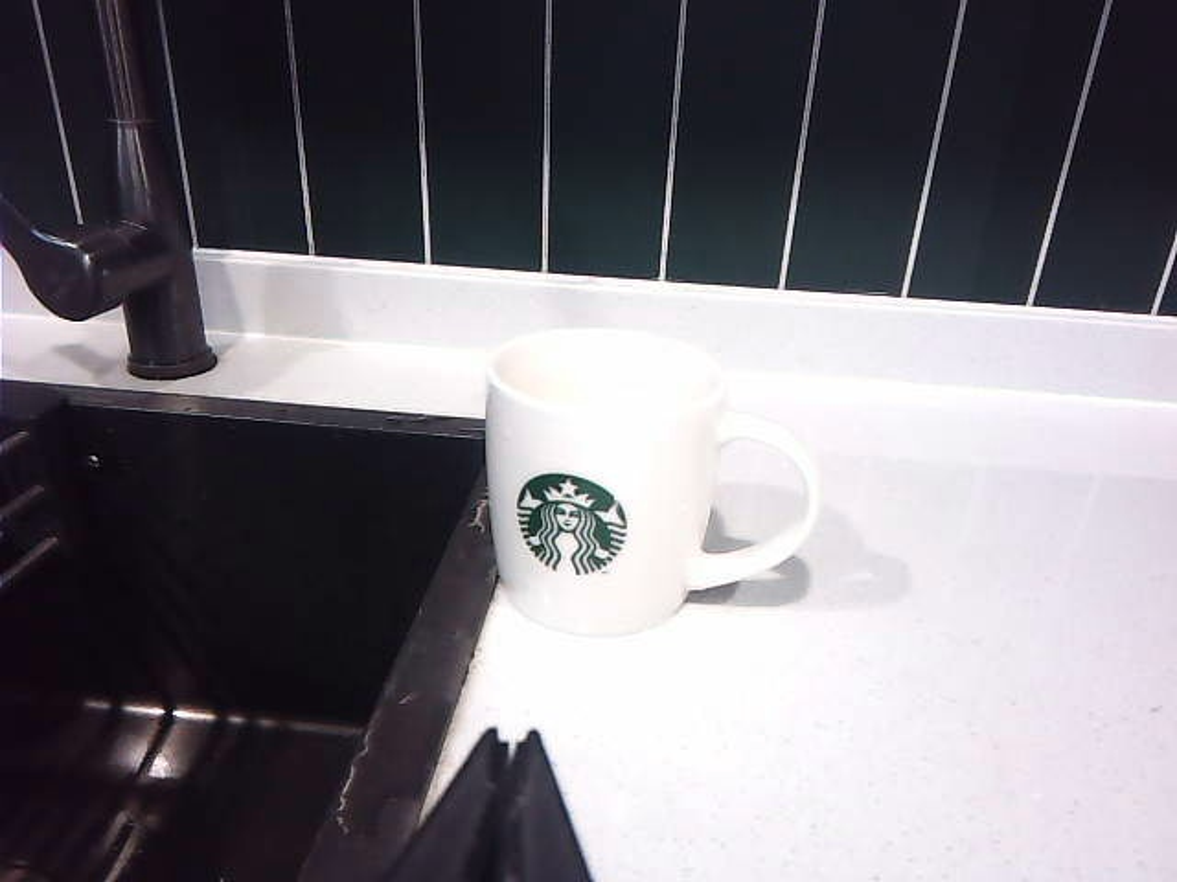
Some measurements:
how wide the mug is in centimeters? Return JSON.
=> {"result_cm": 11.6}
